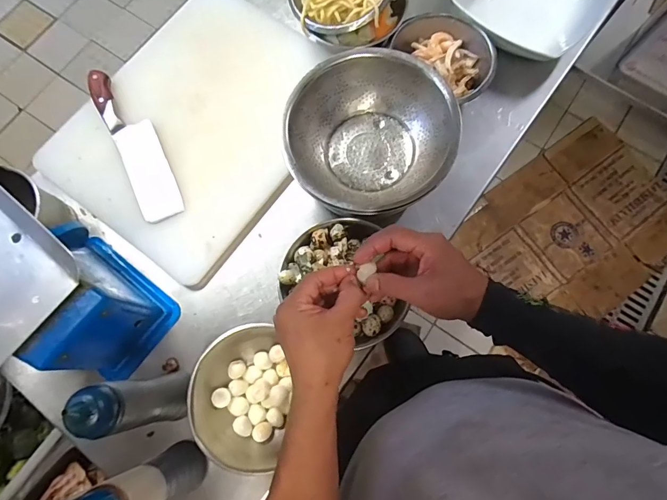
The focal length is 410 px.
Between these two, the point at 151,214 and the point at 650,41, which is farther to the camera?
the point at 650,41

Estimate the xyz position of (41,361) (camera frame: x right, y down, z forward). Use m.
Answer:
(-0.315, 0.120, 0.442)

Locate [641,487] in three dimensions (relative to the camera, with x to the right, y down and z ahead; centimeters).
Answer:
(16.4, 12.7, 21.6)

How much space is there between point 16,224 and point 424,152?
496mm

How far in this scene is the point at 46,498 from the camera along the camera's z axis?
0.66 meters

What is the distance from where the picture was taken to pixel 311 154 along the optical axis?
23.28 inches

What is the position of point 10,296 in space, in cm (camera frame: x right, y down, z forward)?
(-31.1, 4.4, 39.5)

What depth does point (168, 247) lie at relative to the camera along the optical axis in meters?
0.61

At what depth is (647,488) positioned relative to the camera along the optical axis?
213mm

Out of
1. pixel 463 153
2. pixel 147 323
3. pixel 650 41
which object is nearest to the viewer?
pixel 147 323

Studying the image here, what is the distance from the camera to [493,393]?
0.40 meters

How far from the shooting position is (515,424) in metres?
0.32

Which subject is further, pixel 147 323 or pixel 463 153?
pixel 463 153

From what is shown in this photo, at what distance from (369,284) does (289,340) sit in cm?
10.5

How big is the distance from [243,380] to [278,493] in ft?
0.70

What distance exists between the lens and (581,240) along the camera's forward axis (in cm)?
145.2

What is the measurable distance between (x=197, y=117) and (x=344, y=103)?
9.37 inches

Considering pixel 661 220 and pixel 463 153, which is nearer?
pixel 463 153

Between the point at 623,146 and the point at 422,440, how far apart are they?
166.8 cm

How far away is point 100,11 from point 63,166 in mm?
1404

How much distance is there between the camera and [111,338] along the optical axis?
0.56 meters

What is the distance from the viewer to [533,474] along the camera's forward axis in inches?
10.38

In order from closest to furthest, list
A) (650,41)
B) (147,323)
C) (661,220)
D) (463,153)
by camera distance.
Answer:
1. (147,323)
2. (463,153)
3. (650,41)
4. (661,220)
